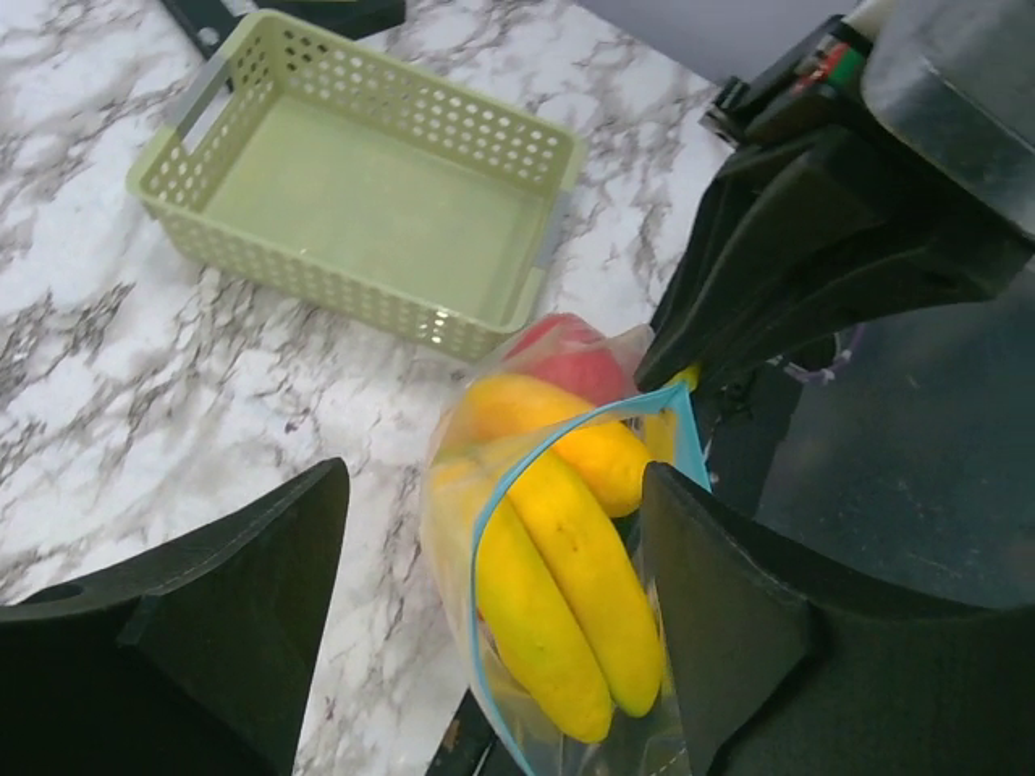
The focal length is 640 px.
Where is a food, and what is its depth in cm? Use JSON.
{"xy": [573, 534], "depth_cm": 28.4}
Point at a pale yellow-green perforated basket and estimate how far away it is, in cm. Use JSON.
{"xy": [372, 189], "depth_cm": 57.1}
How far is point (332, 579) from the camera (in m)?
0.137
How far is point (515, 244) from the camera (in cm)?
58.3
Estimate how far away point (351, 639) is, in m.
0.438
